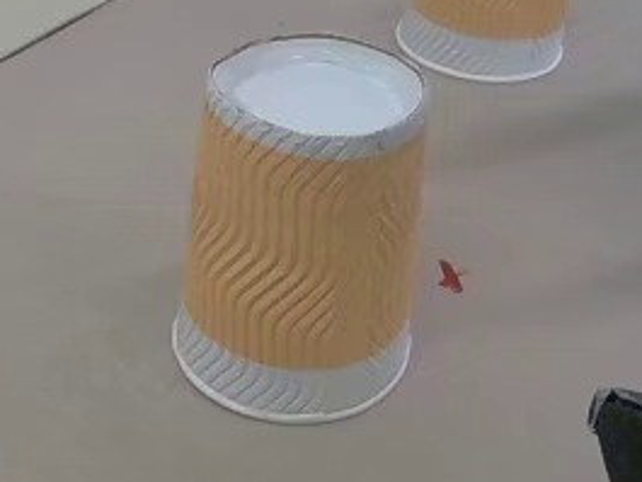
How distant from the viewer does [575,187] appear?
355mm

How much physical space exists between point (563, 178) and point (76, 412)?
198mm

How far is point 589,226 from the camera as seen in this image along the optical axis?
1.108ft

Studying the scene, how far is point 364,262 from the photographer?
23.7 cm

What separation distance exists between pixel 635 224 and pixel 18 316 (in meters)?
0.207

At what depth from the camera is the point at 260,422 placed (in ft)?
0.836

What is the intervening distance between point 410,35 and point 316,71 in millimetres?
194

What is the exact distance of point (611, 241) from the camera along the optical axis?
1.091 feet

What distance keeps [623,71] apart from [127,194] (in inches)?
8.68

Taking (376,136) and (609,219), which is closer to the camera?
(376,136)

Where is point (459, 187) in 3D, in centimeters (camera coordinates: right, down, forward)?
(4.7, -1.8, 34.9)

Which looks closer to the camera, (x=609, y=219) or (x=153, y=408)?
(x=153, y=408)

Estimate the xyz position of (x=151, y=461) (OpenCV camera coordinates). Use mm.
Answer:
(-44, 57, 241)

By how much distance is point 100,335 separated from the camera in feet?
0.902

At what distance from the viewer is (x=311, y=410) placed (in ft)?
0.838

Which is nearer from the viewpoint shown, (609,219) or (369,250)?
(369,250)

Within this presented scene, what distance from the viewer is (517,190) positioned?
351 millimetres

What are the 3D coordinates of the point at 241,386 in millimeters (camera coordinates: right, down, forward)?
(-21, 39, 254)

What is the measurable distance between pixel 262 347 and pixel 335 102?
6.3cm

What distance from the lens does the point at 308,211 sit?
225 millimetres
